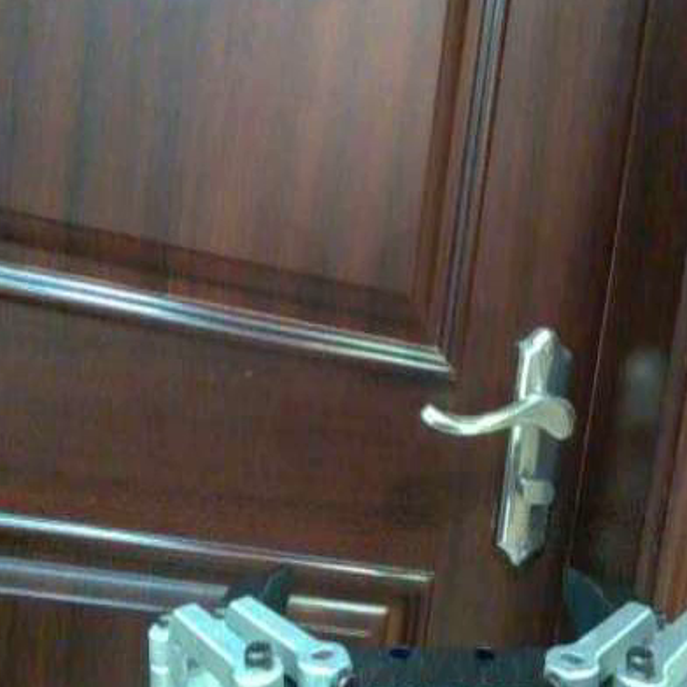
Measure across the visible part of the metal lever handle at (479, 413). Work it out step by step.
Real size ≈ 11.4 cm
Opposite edges: (421, 412), (573, 417)
Apparent size = √((573 - 421)² + (417 - 412)²) = 152 px
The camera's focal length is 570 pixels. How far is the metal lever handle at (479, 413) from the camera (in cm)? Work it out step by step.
Depth = focal length × real size / apparent size = 570 × 11.4 / 152 = 42.8 cm
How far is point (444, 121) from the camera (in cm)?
43.1
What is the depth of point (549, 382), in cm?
44.7
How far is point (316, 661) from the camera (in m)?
0.125
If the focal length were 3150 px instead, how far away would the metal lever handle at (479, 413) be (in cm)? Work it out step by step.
Depth = focal length × real size / apparent size = 3150 × 11.4 / 152 = 236.2 cm
